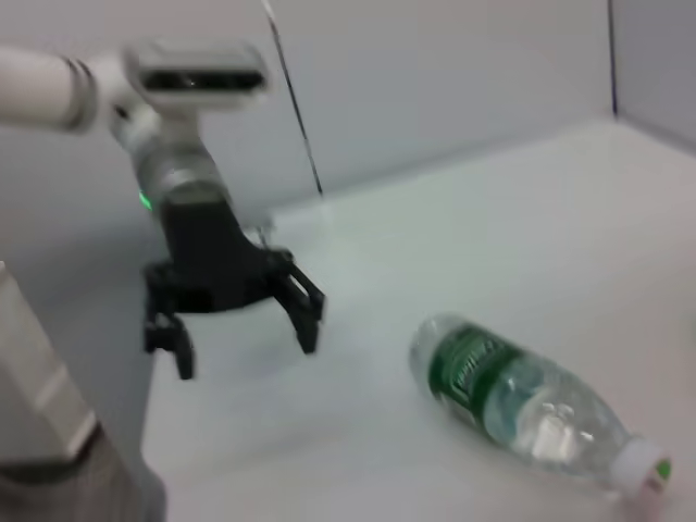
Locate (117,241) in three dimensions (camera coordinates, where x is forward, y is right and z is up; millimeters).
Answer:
(835, -299, 26)

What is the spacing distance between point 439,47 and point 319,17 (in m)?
0.152

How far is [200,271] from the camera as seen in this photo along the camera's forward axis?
405mm

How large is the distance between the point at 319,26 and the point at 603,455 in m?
0.596

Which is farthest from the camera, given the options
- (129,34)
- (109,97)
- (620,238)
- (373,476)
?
(129,34)

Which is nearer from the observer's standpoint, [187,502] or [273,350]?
[187,502]

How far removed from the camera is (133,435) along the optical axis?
3.222 ft

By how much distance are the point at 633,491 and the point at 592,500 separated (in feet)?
0.138

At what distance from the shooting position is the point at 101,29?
738 mm

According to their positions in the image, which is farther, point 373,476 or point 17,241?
point 17,241

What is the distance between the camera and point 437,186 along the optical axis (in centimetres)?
81.5

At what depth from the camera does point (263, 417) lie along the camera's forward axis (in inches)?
20.02

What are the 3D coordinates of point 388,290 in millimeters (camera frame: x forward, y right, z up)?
(628, 32, -27)

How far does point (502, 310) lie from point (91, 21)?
545 millimetres

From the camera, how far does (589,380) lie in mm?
465

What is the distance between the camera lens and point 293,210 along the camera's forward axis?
2.799ft

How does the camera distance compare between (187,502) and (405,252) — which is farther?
(405,252)

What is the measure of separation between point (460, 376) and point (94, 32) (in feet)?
1.900

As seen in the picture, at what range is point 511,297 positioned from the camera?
22.58 inches

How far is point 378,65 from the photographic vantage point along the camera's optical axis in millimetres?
811

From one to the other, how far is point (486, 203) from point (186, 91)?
1.313 feet

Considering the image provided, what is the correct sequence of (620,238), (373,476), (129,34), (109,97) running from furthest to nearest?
(129,34) → (620,238) → (109,97) → (373,476)

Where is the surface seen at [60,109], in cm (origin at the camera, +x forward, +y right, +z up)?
(50.2, -22.3, 11.6)
